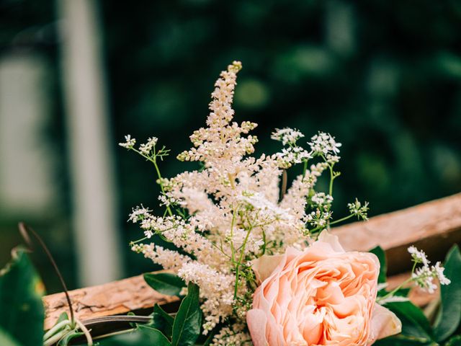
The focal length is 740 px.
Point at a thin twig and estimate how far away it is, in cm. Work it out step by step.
Pixel: (27, 240)
Edges: (23, 222), (73, 324)
Apparent span = √((73 - 23)² + (324 - 222)²) = 114 px
Physical span ≈ 6.5 cm
Depth = focal length · physical span / apparent span = 740 · 6.5 / 114 = 42.2 cm
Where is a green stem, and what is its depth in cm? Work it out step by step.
Pixel: (240, 261)
Edges: (234, 298), (250, 225)
Apparent span = √((250 - 234)² + (298 - 225)²) = 75 px
Physical span ≈ 4.4 cm
Depth = focal length · physical span / apparent span = 740 · 4.4 / 75 = 43.4 cm
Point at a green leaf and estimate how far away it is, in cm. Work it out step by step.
Pixel: (412, 321)
Edges: (395, 303), (429, 340)
Apparent span = √((429 - 395)² + (340 - 303)²) = 50 px
Physical span ≈ 3.4 cm
Depth = focal length · physical span / apparent span = 740 · 3.4 / 50 = 50.3 cm
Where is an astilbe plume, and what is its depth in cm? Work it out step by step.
Pixel: (230, 208)
Edges: (204, 331), (239, 63)
Apparent span = √((239 - 204)² + (331 - 63)²) = 270 px
Physical span ≈ 16.1 cm
Depth = focal length · physical span / apparent span = 740 · 16.1 / 270 = 44.1 cm
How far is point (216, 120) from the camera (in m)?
0.428
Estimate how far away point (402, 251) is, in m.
0.567
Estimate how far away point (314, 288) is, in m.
0.427
